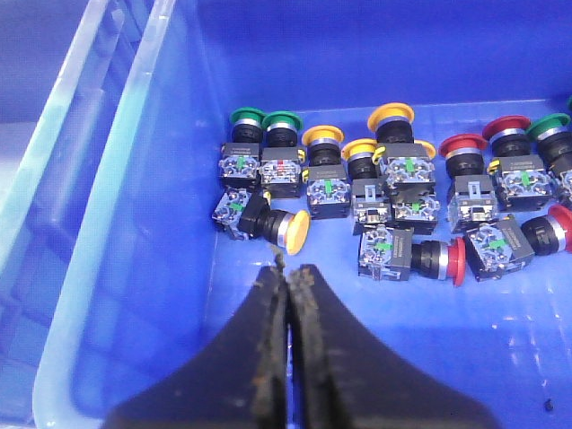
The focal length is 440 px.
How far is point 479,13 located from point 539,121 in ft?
0.339

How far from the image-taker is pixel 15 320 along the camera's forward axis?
0.755ft

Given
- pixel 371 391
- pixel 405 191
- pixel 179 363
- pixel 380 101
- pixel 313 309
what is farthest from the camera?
pixel 380 101

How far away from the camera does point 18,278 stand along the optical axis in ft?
0.756

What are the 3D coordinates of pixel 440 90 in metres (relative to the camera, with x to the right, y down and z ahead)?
(0.145, -0.117, 0.411)

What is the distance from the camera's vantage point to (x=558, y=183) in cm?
35.2

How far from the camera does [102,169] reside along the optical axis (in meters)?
0.236

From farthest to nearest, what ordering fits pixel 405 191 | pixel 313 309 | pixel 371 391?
pixel 405 191, pixel 313 309, pixel 371 391

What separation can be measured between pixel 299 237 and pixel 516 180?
18.0 centimetres

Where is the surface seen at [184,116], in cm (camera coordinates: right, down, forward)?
(-7.4, -7.2, 31.9)

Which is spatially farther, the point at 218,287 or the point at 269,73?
the point at 269,73

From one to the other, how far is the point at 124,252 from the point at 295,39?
23.4 cm

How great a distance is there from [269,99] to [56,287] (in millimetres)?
257

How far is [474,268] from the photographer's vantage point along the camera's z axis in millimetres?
339

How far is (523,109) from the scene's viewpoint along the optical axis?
16.34 inches

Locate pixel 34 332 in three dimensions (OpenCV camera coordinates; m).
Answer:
(-0.136, 0.064, 0.244)

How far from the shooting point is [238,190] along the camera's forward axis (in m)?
0.376

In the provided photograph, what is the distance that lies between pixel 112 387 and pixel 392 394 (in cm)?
19.3

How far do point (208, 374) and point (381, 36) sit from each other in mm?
353

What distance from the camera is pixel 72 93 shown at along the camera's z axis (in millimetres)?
271

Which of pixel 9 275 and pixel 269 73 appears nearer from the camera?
pixel 9 275

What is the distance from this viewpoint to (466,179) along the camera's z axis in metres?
0.351

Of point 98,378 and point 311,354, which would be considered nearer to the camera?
point 311,354
